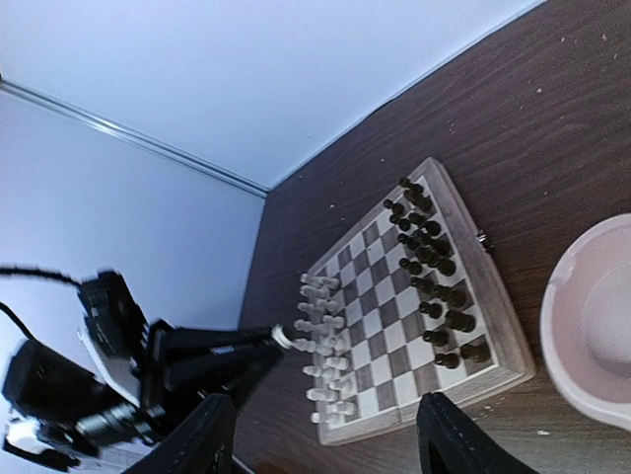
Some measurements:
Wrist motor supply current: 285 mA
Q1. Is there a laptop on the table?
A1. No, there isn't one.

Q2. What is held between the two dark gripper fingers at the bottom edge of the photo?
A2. Nothing can be seen held between those two fingers.

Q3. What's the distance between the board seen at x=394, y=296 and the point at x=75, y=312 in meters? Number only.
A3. 0.734

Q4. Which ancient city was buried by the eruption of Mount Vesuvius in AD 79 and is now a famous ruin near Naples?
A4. Pompeii

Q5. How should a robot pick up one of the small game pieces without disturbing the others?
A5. Grip it gently near the top and lift it straight up before moving it sideways.

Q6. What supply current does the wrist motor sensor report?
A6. 285 mA

